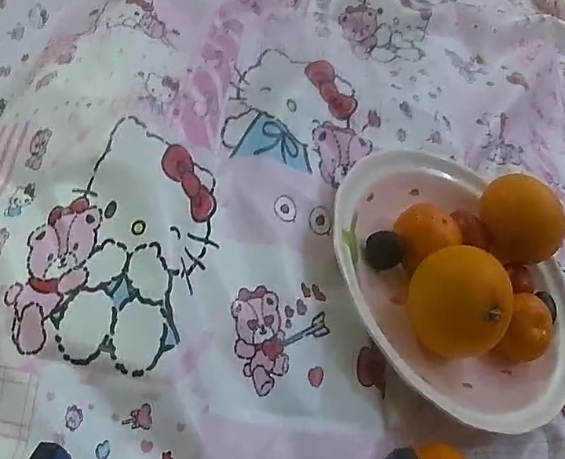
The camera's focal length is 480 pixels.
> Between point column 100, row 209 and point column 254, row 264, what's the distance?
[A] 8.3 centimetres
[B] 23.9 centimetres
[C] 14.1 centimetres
A
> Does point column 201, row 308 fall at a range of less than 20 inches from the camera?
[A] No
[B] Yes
B
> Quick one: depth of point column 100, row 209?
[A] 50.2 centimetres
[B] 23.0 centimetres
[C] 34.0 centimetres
B
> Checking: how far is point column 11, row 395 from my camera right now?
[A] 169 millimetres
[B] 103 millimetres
A
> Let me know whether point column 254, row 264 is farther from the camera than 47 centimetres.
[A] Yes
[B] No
B
